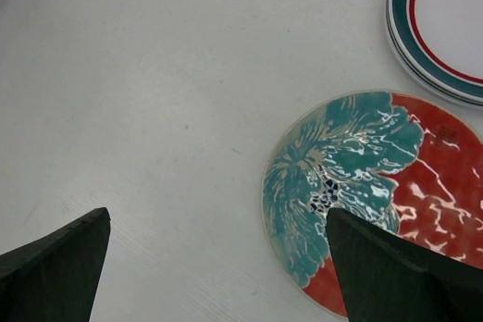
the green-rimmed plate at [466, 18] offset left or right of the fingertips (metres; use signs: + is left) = -0.24
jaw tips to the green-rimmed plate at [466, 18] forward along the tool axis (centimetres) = 25
